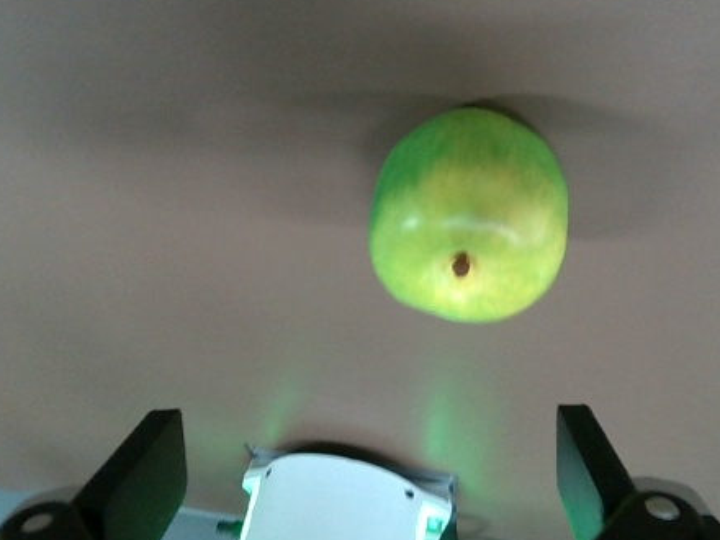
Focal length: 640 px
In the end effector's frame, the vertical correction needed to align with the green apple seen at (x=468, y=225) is 0.04 m up.
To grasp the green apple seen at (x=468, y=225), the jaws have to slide right.
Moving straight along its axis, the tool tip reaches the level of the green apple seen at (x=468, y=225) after 0.07 m.
